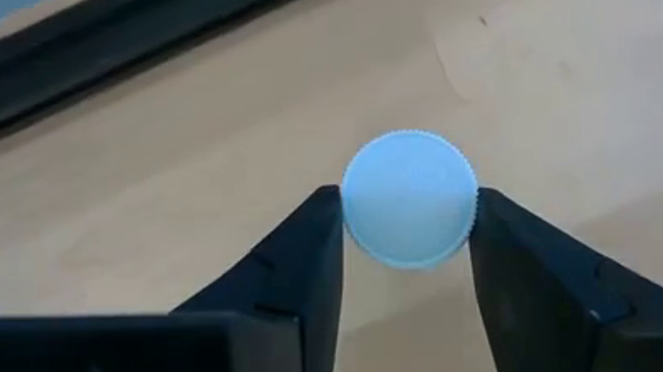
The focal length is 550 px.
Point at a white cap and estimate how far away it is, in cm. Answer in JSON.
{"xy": [410, 186], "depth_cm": 10.3}
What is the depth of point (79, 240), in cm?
16.6
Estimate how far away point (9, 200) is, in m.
0.169
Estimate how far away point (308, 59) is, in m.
0.170
